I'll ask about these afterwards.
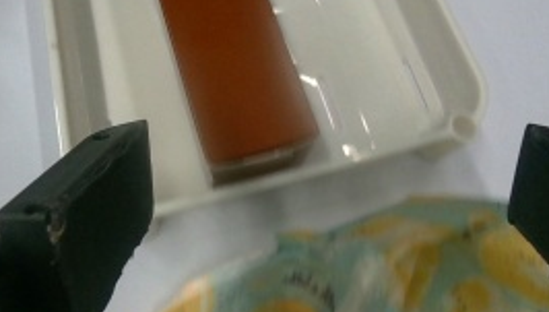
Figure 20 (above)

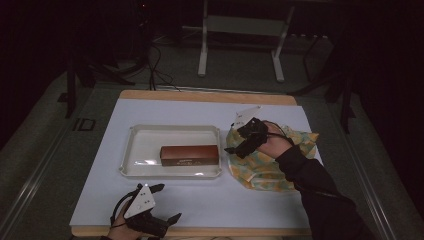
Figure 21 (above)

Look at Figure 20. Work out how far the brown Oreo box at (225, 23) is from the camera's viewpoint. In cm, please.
19.7 centimetres
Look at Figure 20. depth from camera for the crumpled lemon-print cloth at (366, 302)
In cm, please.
14.1 centimetres
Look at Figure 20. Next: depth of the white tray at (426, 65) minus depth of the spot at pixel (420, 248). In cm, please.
11.0 centimetres
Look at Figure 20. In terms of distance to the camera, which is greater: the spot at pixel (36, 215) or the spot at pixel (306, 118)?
The spot at pixel (306, 118)
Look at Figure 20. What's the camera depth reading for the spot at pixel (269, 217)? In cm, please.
23.3 centimetres
